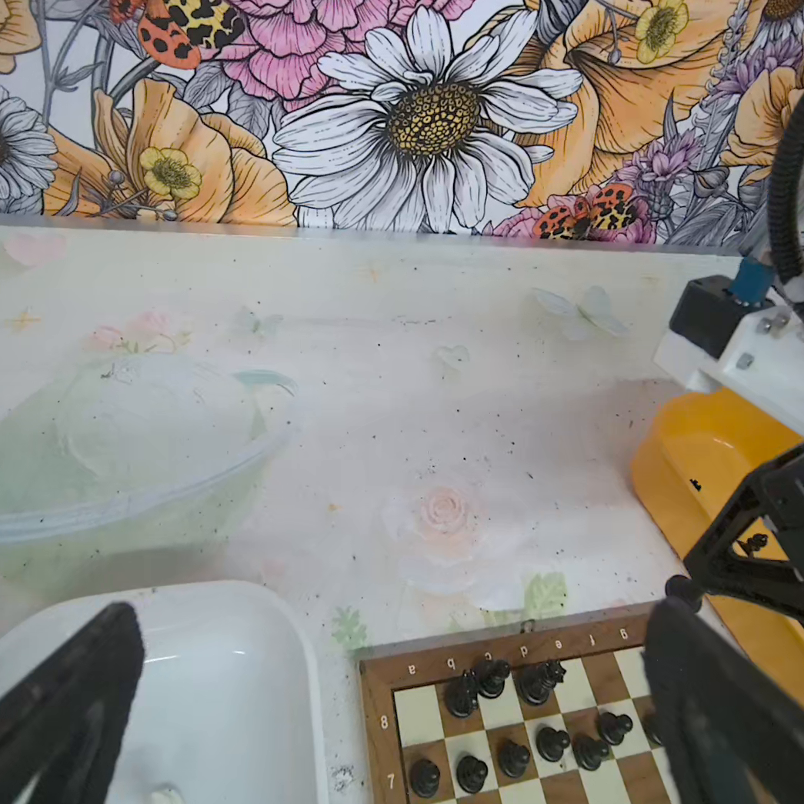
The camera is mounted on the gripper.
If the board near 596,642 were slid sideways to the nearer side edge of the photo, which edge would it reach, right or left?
right
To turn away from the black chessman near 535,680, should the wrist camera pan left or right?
left
